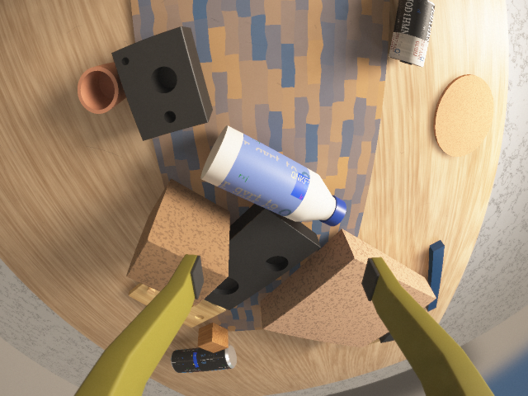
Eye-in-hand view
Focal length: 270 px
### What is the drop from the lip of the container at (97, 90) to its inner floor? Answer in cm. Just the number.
3.3

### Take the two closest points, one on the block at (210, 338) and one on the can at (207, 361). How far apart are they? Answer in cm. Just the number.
3.0

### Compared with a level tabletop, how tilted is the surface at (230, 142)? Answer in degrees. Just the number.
55

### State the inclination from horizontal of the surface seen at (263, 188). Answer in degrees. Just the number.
4

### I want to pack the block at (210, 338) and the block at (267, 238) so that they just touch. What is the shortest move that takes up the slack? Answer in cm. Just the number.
8.5

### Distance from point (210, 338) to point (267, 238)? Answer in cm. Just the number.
24.2

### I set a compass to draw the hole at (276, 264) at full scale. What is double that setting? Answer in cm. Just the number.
2.8

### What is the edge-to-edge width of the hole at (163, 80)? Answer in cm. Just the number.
2.1

